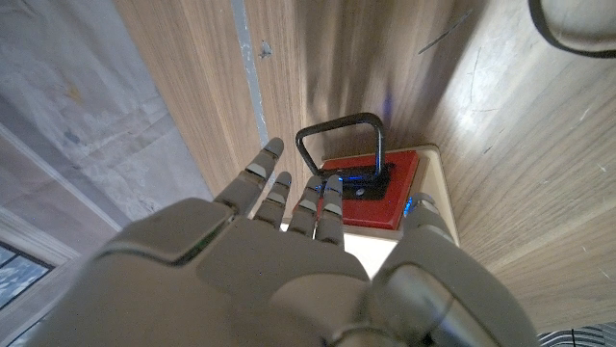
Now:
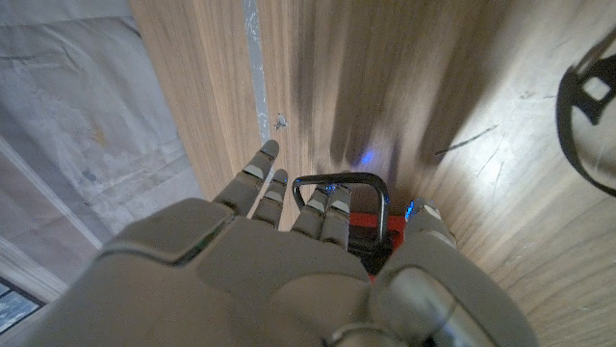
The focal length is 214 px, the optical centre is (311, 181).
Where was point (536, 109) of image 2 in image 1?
out of view
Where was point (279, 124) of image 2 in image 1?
[264, 53]
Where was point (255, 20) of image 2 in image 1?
out of view
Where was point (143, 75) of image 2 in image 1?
[109, 22]
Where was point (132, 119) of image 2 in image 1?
[105, 73]
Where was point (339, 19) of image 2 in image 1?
out of view
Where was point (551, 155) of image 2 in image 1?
[524, 30]
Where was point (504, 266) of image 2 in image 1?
[481, 159]
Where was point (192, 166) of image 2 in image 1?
[177, 126]
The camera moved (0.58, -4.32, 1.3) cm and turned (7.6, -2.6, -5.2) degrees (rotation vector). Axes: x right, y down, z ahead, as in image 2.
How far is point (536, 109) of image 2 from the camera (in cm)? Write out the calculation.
In image 1: out of view, so can't triangulate
Depth by eye ≈ 11.8 cm
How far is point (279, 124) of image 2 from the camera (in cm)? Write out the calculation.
In image 1: (264, 53)
Lens distortion: small, but non-square pixels can throw off triangulation
Depth by eye ≈ 25.1 cm
